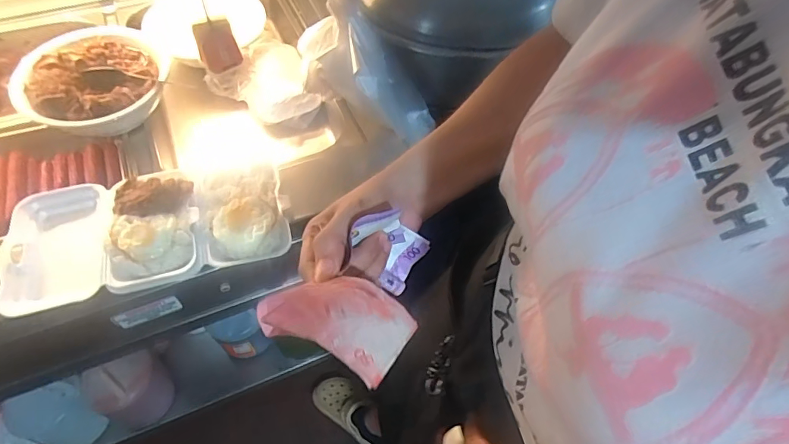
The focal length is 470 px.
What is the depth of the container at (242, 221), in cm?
64.9
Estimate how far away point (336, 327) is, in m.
0.269
